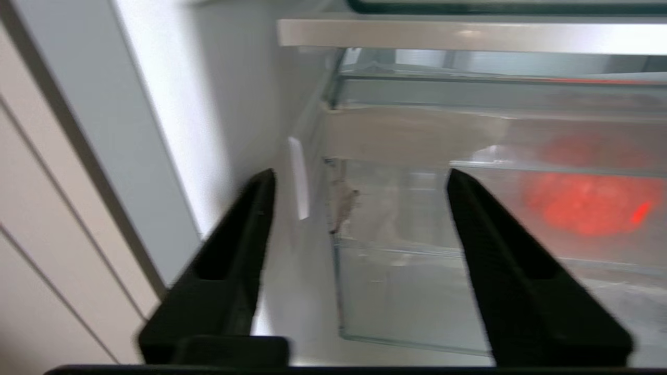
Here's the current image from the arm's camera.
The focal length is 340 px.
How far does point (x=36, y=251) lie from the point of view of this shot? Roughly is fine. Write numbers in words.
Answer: Nineteen centimetres
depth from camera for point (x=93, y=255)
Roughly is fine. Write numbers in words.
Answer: Nineteen centimetres
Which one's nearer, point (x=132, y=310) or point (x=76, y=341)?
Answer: Point (x=132, y=310)
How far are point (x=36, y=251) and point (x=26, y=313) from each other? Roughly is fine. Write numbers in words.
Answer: Ten centimetres
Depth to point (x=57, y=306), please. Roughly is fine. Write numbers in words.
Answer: Twenty-three centimetres
